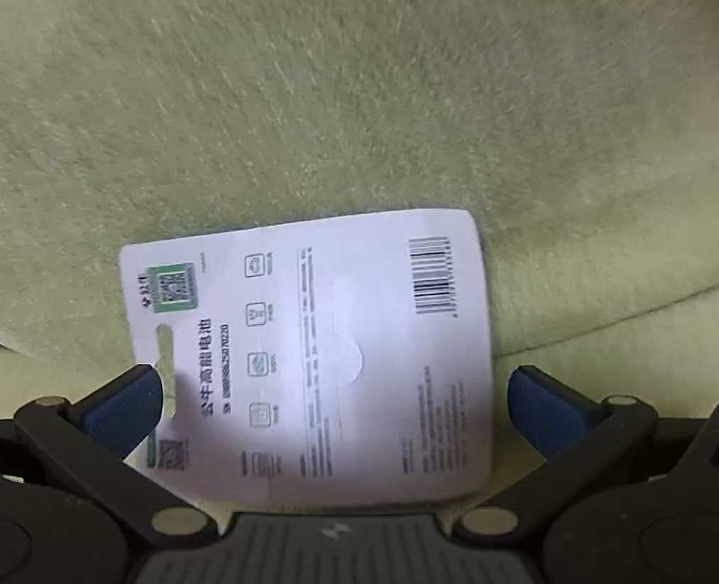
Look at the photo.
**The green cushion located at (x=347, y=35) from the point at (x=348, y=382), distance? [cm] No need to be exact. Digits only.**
9

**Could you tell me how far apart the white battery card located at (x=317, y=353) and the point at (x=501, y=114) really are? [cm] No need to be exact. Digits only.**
8

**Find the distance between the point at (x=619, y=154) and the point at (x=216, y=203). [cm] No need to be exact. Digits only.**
12

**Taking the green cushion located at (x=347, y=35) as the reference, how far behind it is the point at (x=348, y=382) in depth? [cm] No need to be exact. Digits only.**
4

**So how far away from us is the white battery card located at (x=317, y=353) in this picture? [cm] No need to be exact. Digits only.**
15

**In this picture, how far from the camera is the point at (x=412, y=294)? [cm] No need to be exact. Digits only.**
15

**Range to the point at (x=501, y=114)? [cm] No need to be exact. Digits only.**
13

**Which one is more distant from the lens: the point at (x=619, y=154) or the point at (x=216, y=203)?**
point at (x=216, y=203)

